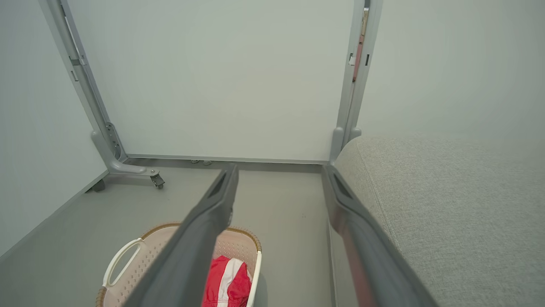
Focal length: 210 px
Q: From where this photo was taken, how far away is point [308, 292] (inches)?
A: 20.3 in
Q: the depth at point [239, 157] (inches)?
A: 36.4 in
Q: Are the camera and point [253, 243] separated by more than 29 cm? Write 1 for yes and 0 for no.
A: 1
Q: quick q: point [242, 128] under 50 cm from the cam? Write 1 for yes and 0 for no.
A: 0
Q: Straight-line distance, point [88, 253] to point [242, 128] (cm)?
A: 64.5 cm
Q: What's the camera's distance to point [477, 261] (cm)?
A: 21.6 cm
